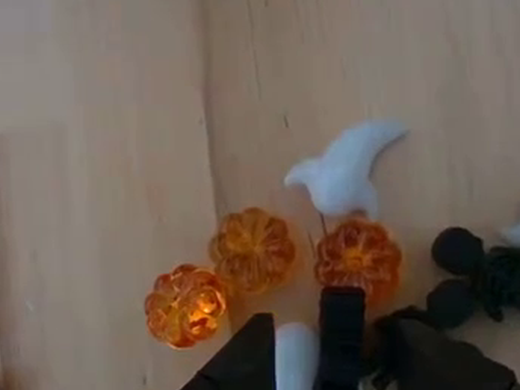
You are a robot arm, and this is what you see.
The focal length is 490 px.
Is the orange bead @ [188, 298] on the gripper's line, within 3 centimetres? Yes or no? no
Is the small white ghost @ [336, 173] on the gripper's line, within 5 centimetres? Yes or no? yes
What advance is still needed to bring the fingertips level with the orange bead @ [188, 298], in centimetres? 2.5 centimetres more.
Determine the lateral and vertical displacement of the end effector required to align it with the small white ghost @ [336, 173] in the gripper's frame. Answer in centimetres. Move the gripper 0.5 centimetres left and 3.3 centimetres up.
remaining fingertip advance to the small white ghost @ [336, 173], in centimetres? That'd be 3.0 centimetres.
